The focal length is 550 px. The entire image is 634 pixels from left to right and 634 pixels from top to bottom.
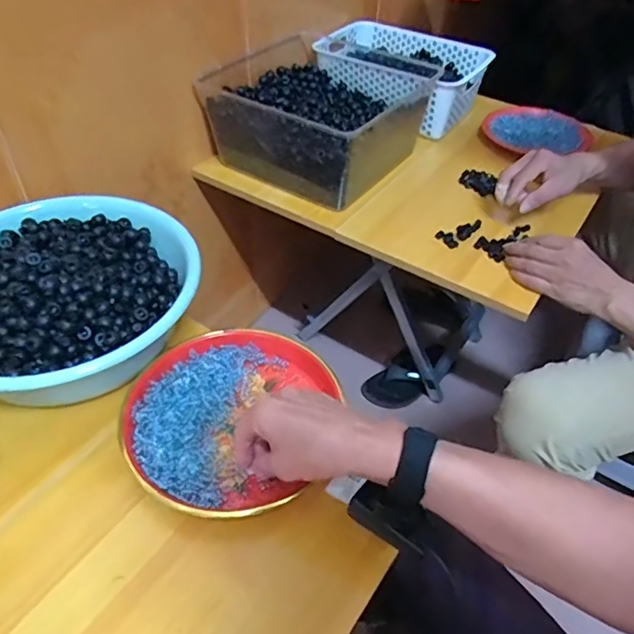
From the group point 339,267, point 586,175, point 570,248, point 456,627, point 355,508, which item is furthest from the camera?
point 339,267

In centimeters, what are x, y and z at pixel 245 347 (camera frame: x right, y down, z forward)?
(-8.1, 3.4, 61.9)

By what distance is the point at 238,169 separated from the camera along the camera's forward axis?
0.91 metres

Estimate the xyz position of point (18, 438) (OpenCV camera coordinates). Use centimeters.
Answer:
(-29.9, 12.2, 54.9)

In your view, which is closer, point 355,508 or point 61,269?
point 355,508

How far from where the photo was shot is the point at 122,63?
0.71 m

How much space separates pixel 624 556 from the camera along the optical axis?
35.7 centimetres

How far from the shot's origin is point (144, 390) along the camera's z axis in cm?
56.4

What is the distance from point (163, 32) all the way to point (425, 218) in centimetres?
45.1

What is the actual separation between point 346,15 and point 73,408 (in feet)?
3.18

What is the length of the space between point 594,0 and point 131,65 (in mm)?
975

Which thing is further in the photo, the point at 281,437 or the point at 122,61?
the point at 122,61

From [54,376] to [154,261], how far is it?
19.1 centimetres

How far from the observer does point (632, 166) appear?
84.4 cm

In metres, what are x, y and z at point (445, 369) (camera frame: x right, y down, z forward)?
(0.268, 0.109, 1.147)

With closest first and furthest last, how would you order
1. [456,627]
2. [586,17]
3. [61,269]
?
[456,627] < [61,269] < [586,17]

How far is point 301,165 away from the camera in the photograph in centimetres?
81.5

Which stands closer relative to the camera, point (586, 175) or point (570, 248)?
point (570, 248)

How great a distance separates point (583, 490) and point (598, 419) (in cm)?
30.1

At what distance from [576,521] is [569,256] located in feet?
1.34

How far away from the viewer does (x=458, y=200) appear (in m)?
0.87

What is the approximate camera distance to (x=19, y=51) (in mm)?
601

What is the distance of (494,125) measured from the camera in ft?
3.19
